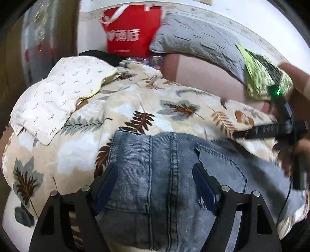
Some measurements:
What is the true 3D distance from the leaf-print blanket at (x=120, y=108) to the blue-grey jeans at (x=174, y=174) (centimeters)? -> 18.2 cm.
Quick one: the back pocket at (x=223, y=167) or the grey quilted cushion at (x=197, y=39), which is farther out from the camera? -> The grey quilted cushion.
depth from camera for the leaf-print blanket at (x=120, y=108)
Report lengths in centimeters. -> 25.6 cm.
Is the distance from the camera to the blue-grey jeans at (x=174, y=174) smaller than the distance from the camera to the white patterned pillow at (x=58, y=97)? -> Yes.
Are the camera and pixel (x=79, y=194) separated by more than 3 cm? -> Yes.
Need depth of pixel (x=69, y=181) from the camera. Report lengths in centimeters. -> 14.6 cm.
